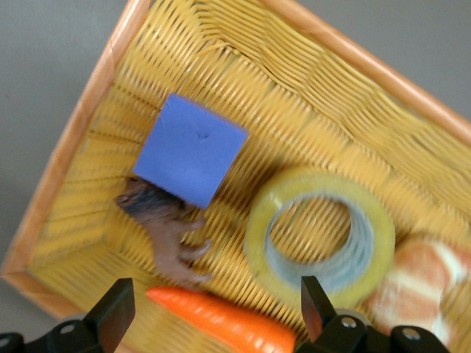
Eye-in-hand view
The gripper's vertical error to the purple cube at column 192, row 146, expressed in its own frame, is 0.077 metres up.
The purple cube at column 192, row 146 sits 0.089 metres from the gripper's fingertips.
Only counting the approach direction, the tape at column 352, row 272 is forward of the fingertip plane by 0.059 metres.
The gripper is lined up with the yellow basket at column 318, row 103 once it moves 0.077 metres to the right and 0.111 metres up.
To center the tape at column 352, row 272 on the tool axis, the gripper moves 0.103 metres to the right and 0.023 metres down.
